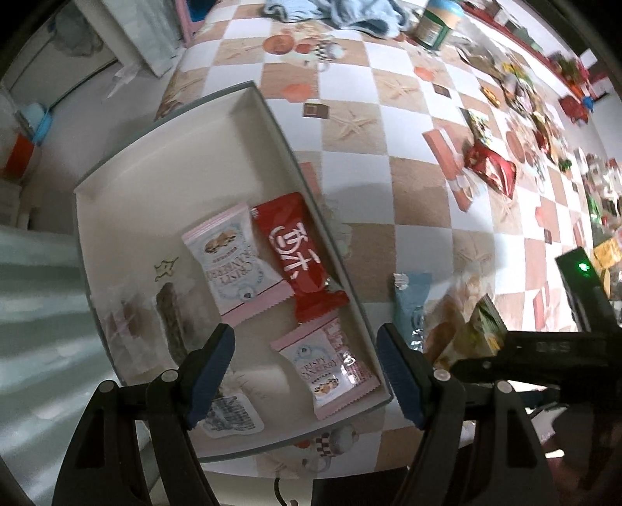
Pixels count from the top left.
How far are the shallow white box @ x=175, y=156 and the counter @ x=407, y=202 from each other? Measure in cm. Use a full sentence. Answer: The shallow white box @ x=175, y=156 and the counter @ x=407, y=202 sit about 22 centimeters from each other.
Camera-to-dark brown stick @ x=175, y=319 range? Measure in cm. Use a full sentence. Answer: The camera sees the dark brown stick @ x=175, y=319 at a depth of 15 centimeters.
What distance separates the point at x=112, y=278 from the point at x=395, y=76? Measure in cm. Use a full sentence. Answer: A straight line from the point at x=112, y=278 to the point at x=395, y=76 would be 38 centimeters long.
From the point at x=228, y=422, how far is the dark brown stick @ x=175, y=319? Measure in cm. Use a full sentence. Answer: A string stretched from the point at x=228, y=422 to the dark brown stick @ x=175, y=319 would measure 10 centimeters.
